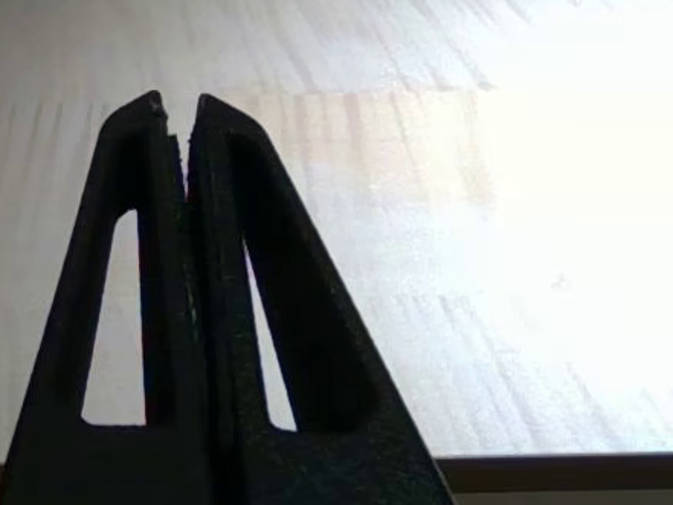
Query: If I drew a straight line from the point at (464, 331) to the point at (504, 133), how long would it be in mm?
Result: 126 millimeters
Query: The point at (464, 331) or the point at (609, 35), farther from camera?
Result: The point at (609, 35)
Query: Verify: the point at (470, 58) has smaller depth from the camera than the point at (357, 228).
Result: No
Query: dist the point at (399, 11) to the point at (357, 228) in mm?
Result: 180 millimeters
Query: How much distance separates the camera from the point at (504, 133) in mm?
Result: 465 millimeters
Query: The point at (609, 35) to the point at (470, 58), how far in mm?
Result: 78 millimeters
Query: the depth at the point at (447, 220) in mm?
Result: 417 millimeters
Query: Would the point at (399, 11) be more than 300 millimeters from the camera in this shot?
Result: Yes
